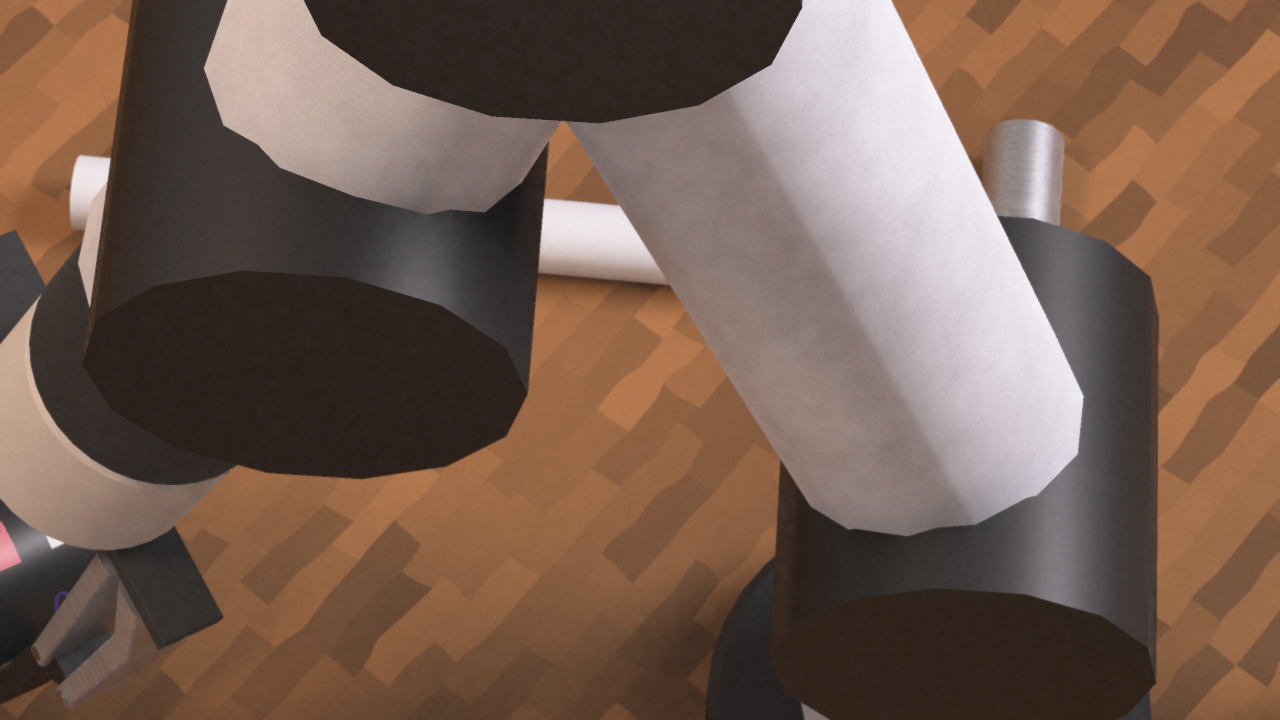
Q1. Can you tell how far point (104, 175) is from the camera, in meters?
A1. 1.455 m.

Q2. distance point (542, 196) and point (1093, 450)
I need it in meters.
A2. 0.202 m.

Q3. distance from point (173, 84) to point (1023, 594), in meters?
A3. 0.277 m.

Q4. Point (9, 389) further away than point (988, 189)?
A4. No.

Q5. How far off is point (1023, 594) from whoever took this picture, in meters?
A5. 1.152 m.

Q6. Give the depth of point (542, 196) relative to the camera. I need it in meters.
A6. 1.060 m.

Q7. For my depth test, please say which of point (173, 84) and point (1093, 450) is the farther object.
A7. Point (1093, 450).

